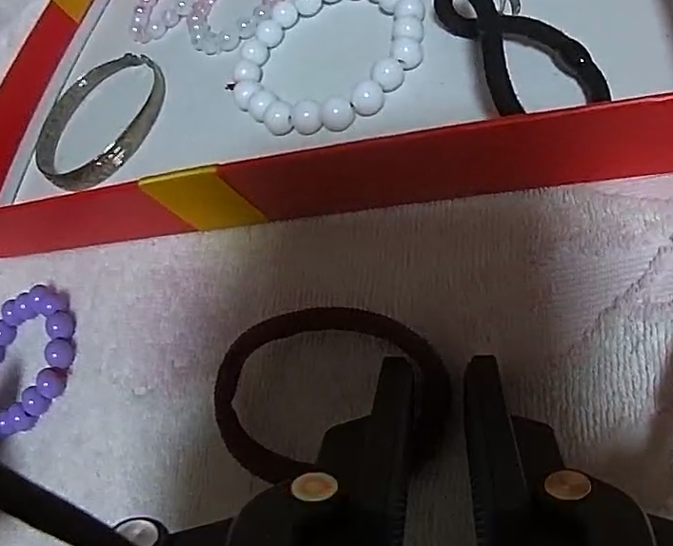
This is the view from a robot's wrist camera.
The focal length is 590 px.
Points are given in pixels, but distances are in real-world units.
The spot at pixel x=67, y=0 and the spot at pixel x=512, y=426: distance? Reply in plain English.
Answer: The distance is about 28.7 cm.
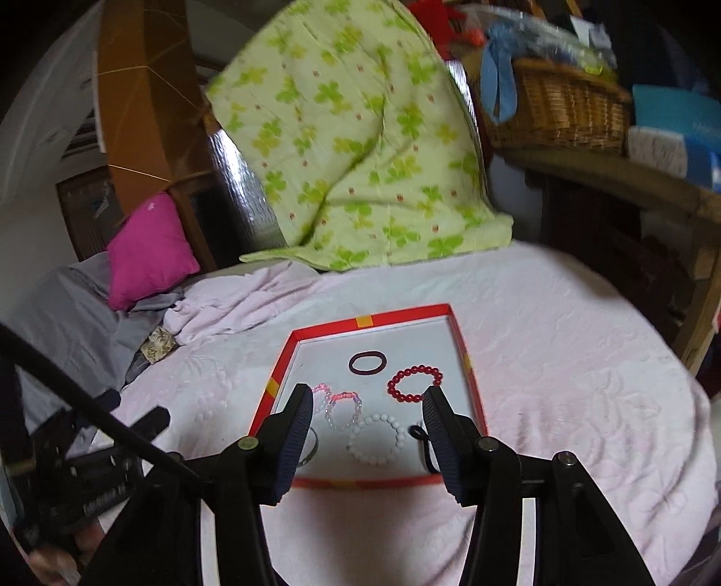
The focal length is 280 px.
The spot at pixel x=173, y=332 and the spot at pixel x=375, y=93: distance? Reply in plain English.
Answer: The distance is about 97.4 cm.
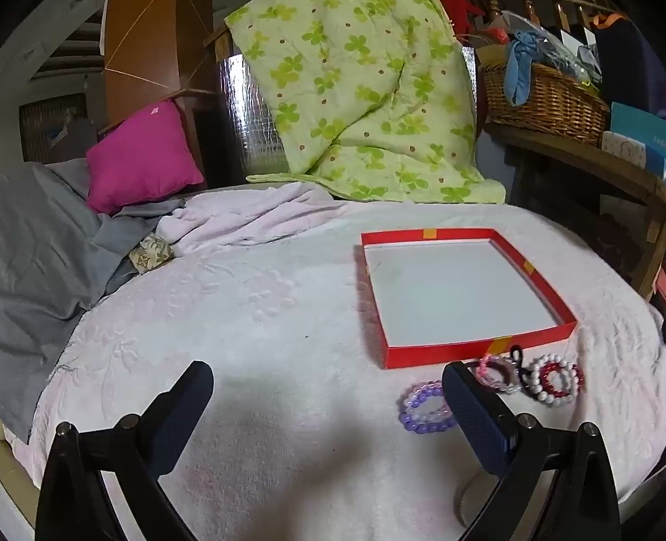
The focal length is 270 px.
The spot at pixel x=226, y=499 and the spot at pixel x=357, y=377: distance? Reply in plain English.
Answer: The distance is about 17.5 cm.
